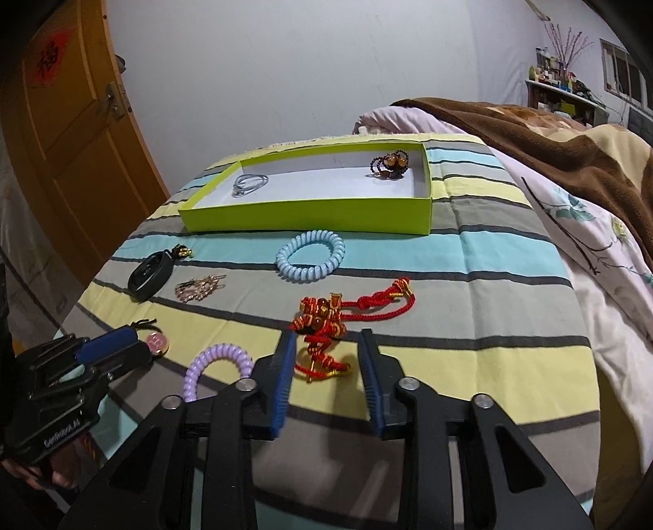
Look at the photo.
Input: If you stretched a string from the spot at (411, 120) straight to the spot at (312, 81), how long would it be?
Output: 855 mm
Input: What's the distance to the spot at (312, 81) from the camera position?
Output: 1032 mm
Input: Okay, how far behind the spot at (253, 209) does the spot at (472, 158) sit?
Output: 57 mm
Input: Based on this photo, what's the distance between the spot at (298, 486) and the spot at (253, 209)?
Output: 218 mm
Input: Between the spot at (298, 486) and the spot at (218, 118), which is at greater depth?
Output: The spot at (218, 118)
